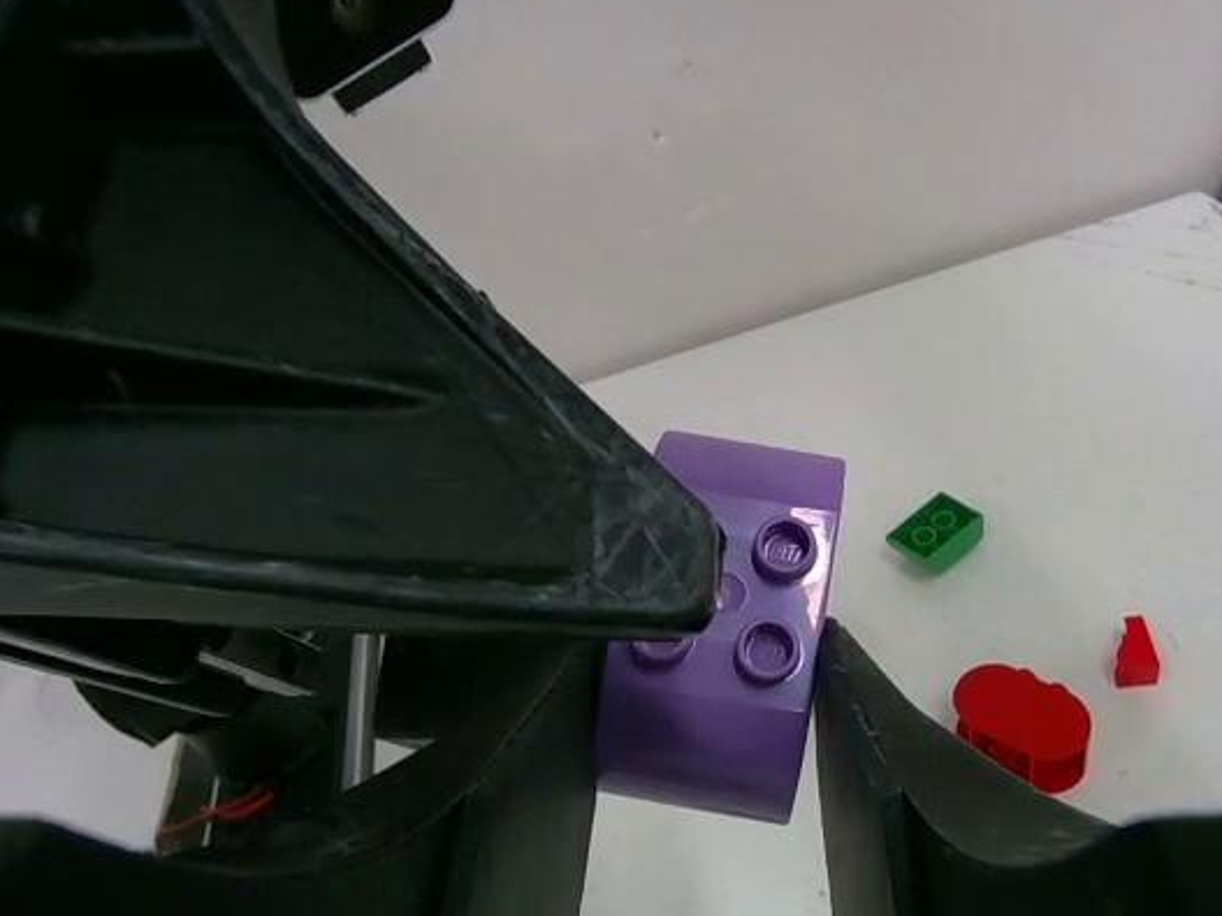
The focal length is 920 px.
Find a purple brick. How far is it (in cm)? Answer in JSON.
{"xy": [703, 713], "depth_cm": 13.1}
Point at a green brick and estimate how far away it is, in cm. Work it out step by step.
Location: (940, 532)
Edge pixels: (912, 556), (969, 508)
Apparent size = sqrt((969 - 912)^2 + (556 - 508)^2) = 75 px
Physical size: about 4.4 cm
Depth = focal length * physical size / apparent size = 920 * 4.4 / 75 = 54.0 cm
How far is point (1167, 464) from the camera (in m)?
0.54
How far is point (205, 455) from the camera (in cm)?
9.2
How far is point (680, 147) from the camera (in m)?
0.65
